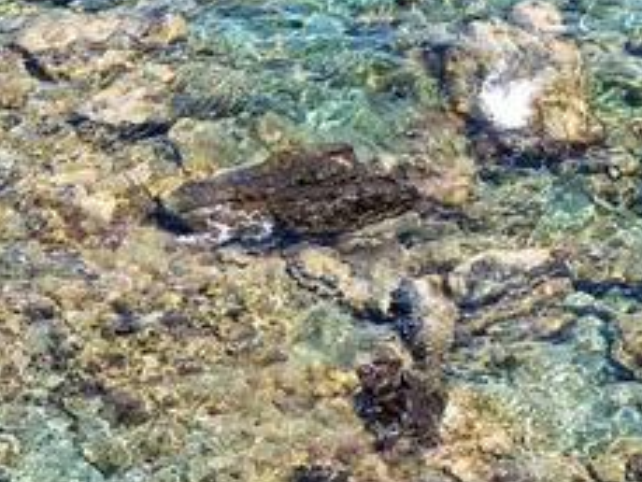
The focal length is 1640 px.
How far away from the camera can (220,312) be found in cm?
1241

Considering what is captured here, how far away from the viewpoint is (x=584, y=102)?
557 inches

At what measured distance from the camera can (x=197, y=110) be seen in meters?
14.4

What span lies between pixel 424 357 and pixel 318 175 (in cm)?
205

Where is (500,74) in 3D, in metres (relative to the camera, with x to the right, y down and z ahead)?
(1.57, -1.46, 14.29)

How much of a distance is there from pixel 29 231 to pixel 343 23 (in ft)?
12.7

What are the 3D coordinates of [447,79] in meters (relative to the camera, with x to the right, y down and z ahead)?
(1.11, -1.42, 14.48)

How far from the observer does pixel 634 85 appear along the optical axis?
14386mm

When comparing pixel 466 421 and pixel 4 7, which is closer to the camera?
pixel 466 421

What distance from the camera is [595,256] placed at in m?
12.8

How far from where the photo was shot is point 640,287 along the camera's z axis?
12529mm

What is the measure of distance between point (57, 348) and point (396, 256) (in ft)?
8.71

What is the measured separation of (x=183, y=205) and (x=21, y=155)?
1555mm

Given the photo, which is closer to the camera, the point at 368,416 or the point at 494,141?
the point at 368,416

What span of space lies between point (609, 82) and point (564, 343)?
3.25 m

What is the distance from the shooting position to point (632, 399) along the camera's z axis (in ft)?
38.3

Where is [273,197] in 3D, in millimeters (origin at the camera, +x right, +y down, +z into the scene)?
(-375, -349, 13248)

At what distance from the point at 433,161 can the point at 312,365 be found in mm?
2627

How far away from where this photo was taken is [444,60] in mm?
14645

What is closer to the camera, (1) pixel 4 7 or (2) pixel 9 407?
(2) pixel 9 407

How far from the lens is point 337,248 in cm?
1303
